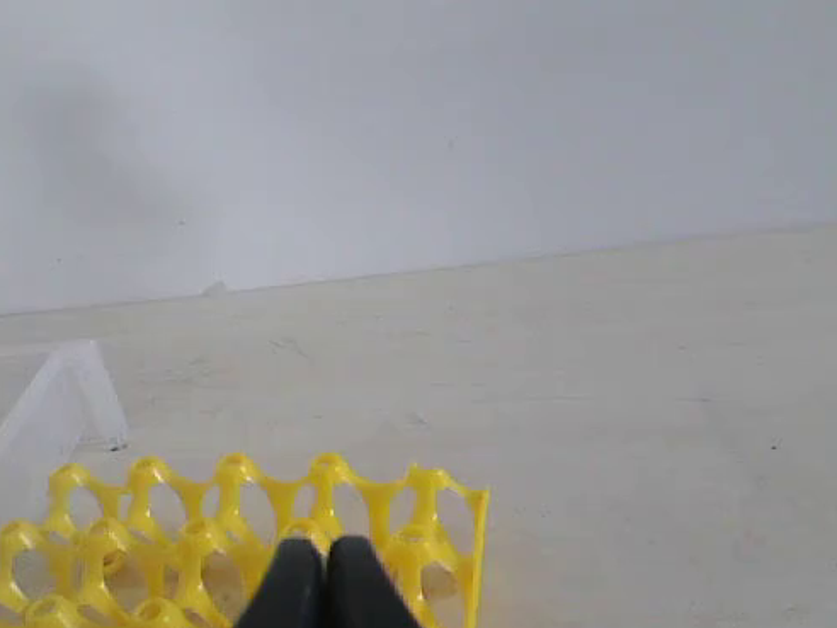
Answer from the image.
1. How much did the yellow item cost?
I can't tell its price from the photo.
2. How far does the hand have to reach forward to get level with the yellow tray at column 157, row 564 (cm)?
24.3 cm
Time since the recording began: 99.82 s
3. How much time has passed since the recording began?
99.82 s
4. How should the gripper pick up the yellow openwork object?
Grip its rim gently and lift it level
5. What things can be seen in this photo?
A yellow egg-tray-like rack, a clear plastic object, dark gripper tips, a pale surface and a wall
